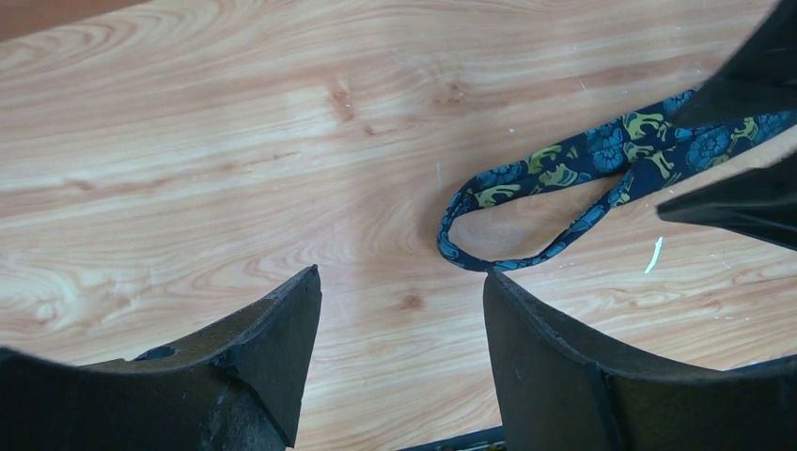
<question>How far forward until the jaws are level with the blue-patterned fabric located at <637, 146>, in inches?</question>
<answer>7.3 inches</answer>
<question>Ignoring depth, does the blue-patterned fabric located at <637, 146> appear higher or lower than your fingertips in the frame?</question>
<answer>Higher</answer>
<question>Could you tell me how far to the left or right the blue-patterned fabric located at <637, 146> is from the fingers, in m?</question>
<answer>Right by 0.194 meters</answer>
